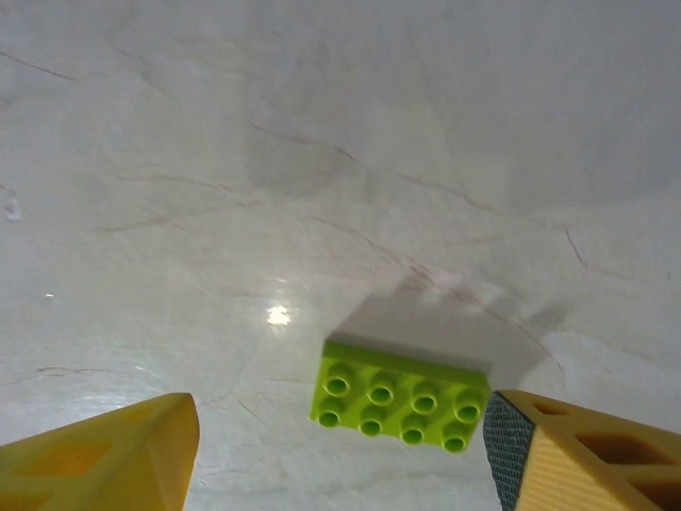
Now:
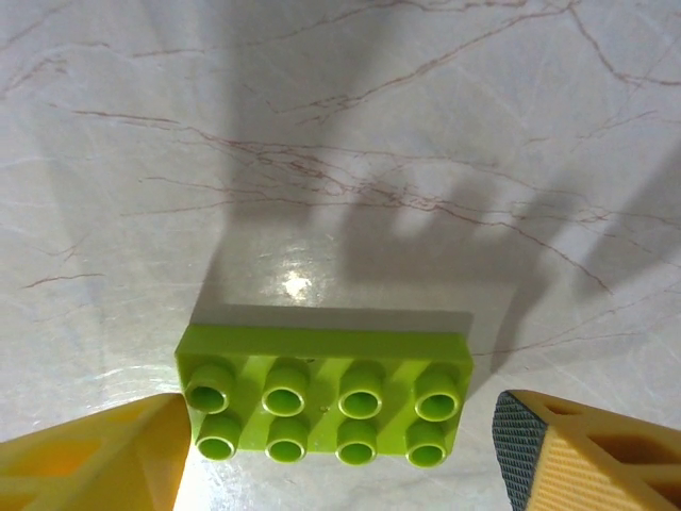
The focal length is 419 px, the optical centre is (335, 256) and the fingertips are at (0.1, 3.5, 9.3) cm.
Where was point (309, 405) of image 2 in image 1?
[394, 400]
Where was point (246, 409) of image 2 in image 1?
[352, 398]
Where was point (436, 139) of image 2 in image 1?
[487, 271]
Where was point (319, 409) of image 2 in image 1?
[394, 406]
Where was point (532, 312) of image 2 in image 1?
[525, 374]
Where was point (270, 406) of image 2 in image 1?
[372, 397]
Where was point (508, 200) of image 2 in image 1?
[519, 311]
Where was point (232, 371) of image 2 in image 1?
[351, 373]
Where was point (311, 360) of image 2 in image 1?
[399, 374]
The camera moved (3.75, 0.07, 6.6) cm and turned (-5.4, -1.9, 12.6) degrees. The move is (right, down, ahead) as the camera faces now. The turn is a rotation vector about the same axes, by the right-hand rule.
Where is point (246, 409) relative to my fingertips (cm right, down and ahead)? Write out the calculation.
In image 1: (352, 398)
Lens distortion: small
Without the rotation = (352, 398) rotated by (5.4, 1.9, -12.6) degrees = (391, 347)
Disparity in x = 391 - 246 = 145 px
Pixels from centre = 391 - 335 = 56 px
Depth = (focal length * move right - pixels from centre * move ahead) / disparity = (419 * 3.75 - 56 * 6.6) / 145 = (1571.25 - 369.6) / 145 = 1201.65 / 145 = 8.3 cm
Right of the camera = (x - centre x) * depth / focal length = (246 - 335) * 8.3 / 419 = -1.8 cm
Down from the camera = (y - centre y) * depth / focal length = (409 - 256) * 8.3 / 419 = 3.0 cm
Offset = (right, down, depth) - fingertips = (-1.8, 3.0, 8.3) - (0.1, 3.5, 9.3) = (-1.9, -0.5, -1.0) cm
Between the fingers? yes
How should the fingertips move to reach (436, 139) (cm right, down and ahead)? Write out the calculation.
In image 1: (487, 271)
Lens distortion: small
Without the rotation = (487, 271) rotated by (5.4, 1.9, -12.6) degrees = (499, 196)
Disparity in x = 499 - 436 = 63 px
Pixels from centre = 499 - 335 = 164 px
Depth = (focal length * move right - pixels from centre * move ahead) / disparity = (419 * 3.75 - 164 * 6.6) / 63 = (1571.25 - 1082.4) / 63 = 488.85 / 63 = 7.8 cm
Right of the camera = (x - centre x) * depth / focal length = (436 - 335) * 7.8 / 419 = 1.9 cm
Down from the camera = (y - centre y) * depth / focal length = (139 - 256) * 7.8 / 419 = -2.2 cm
Offset = (right, down, depth) - fingertips = (1.9, -2.2, 7.8) - (0.1, 3.5, 9.3) = (1.8, -5.7, -1.5) cm
Between the fingers? no
